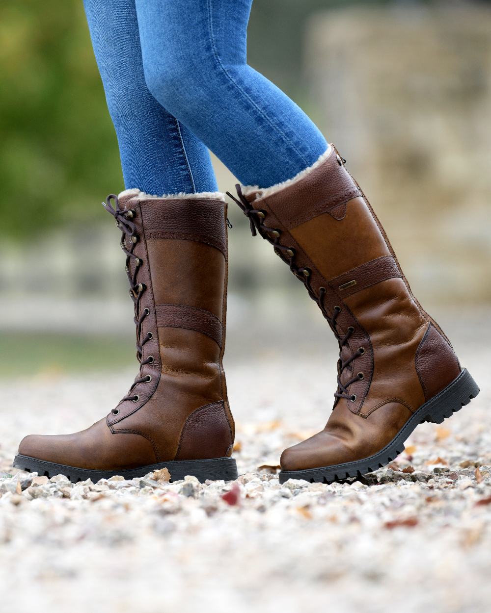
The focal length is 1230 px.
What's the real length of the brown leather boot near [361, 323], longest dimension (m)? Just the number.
0.37
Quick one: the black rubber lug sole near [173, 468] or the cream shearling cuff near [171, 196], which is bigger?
black rubber lug sole
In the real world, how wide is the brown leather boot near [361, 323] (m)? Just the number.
0.11
